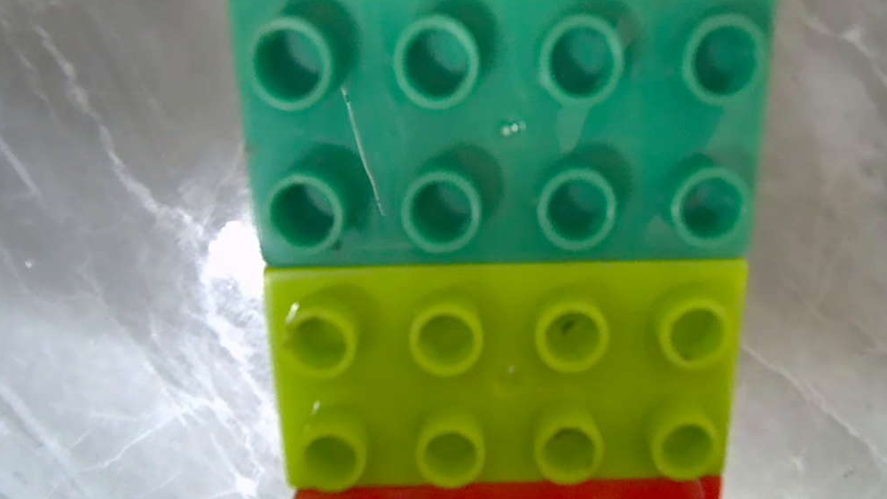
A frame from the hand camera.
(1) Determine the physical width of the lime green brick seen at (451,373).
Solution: ~1.2 in.
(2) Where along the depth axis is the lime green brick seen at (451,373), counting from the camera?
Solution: ~3.0 in.
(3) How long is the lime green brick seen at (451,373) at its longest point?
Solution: ~2.4 in.
